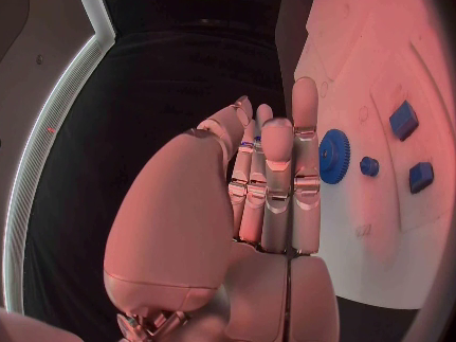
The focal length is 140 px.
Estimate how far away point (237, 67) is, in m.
0.896
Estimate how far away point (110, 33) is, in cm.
121.0
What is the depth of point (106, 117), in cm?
85.8
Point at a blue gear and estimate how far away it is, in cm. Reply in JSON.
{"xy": [334, 147], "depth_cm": 14.0}
